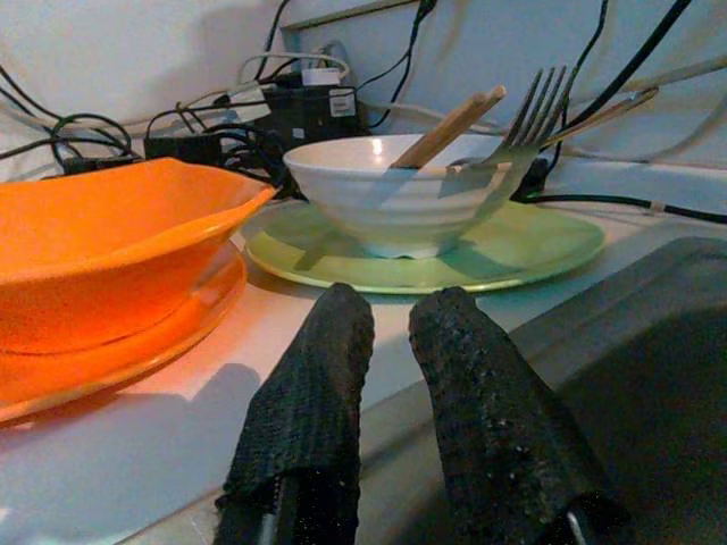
Query: Point 140,392: less than 9.1 cm from camera? (Y/N)
Result: N.
Query: Along the viewing direction, how far away is the green plate at 544,249?
Result: 28.5 cm from the camera.
Query: How far from the camera would you say the white bowl at 398,193 is?
Result: Approximately 23.8 cm.
